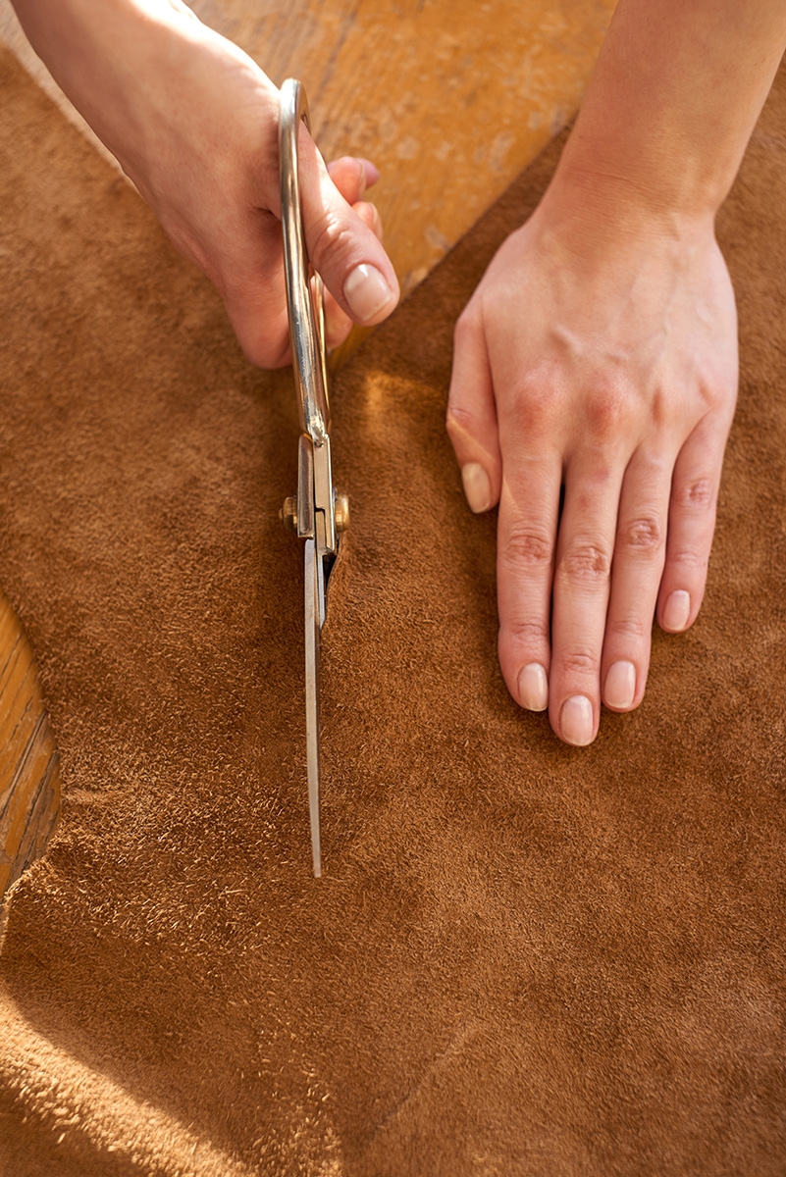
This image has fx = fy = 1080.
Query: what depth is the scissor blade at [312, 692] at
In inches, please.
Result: 13 in.
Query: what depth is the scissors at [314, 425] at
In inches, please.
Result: 13 in.
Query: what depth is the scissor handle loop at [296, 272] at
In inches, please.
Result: 13 in.
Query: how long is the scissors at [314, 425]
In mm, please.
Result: 253 mm.
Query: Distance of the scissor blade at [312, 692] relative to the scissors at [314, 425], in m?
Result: 0.08 m.
